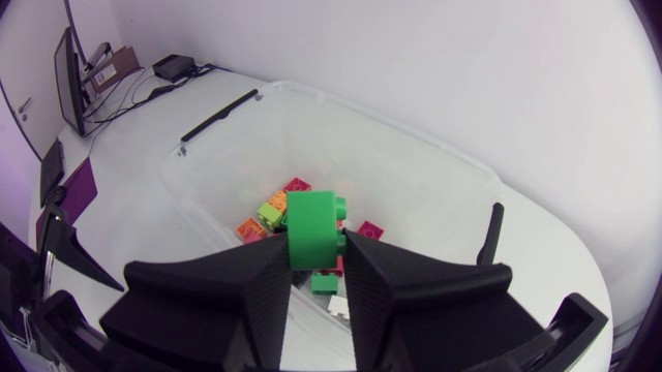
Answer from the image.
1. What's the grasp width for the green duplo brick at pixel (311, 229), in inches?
Approximately 0.8 in
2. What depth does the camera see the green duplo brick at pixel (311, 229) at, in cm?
Approximately 9.2 cm
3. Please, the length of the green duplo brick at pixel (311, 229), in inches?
Approximately 1.3 in
